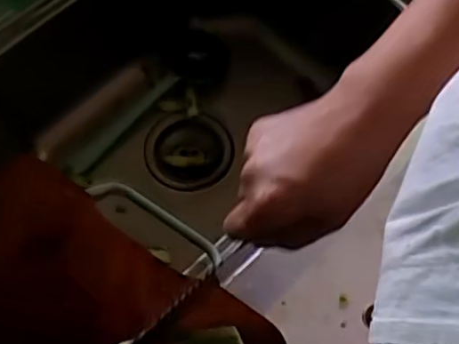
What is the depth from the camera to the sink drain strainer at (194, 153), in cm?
74.6
